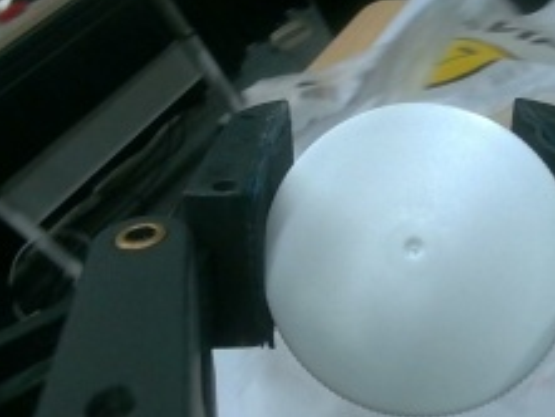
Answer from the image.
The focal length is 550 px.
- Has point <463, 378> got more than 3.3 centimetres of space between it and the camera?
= yes
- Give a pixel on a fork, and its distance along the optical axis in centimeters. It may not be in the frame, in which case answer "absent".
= absent
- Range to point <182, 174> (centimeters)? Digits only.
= 192.6
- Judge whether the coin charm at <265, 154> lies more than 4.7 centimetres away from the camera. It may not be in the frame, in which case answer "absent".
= absent
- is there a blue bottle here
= no
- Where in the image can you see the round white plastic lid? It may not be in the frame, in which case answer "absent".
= <418, 257>
